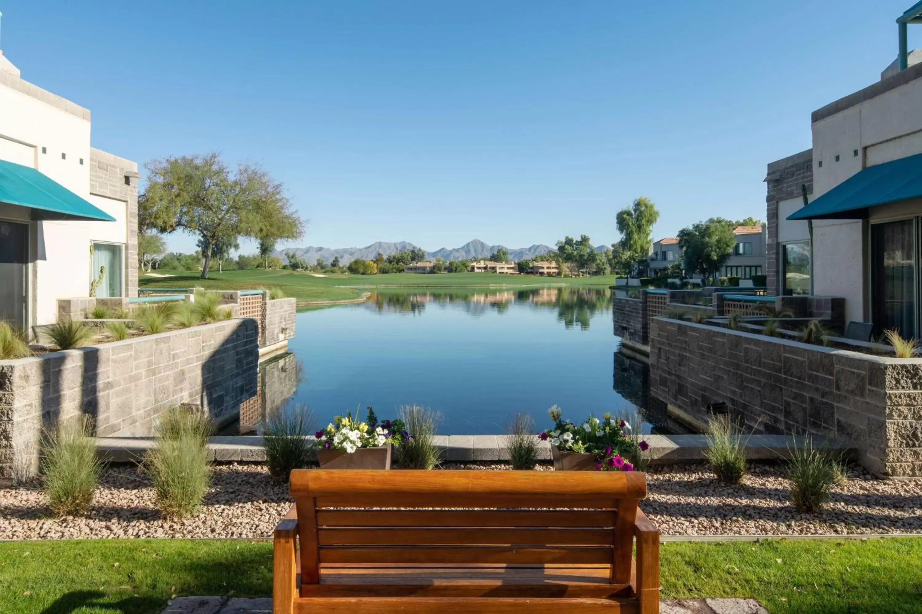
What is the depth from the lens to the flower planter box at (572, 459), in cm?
438.3
